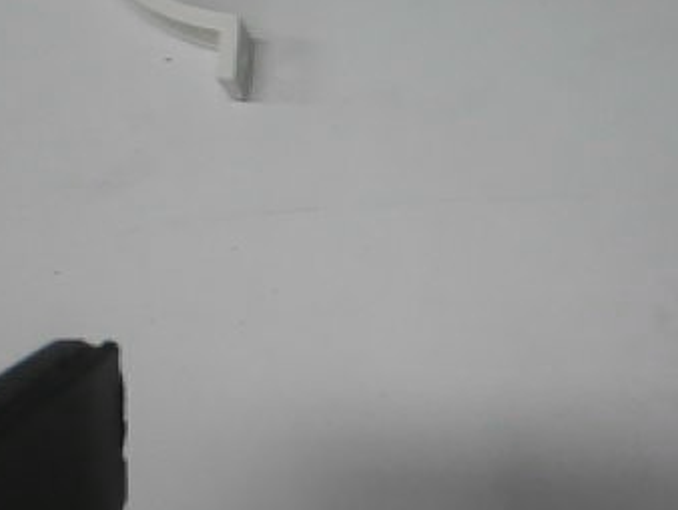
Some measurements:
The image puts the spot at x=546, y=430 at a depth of 0.28 metres.
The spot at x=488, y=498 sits 0.28 metres from the camera.
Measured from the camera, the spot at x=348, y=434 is 0.29 metres away.
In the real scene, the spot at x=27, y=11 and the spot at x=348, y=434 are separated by 0.17 metres, point to point.
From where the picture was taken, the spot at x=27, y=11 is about 0.32 metres away.
